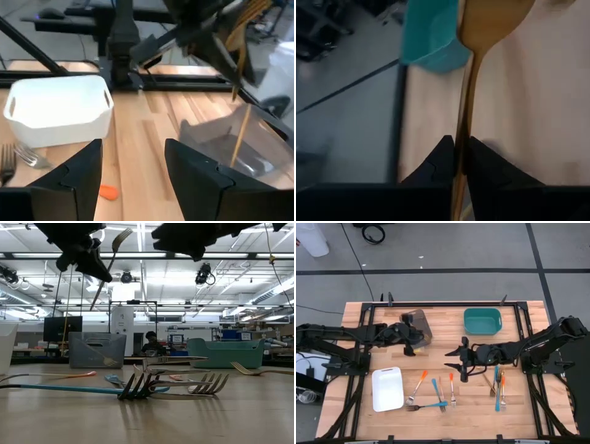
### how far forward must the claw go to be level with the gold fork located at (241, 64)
About 118 mm

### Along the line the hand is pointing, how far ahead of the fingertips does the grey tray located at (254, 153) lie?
About 260 mm

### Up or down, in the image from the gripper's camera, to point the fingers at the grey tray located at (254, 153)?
Down

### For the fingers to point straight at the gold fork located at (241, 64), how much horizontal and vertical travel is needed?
Right: 121 mm, up: 29 mm

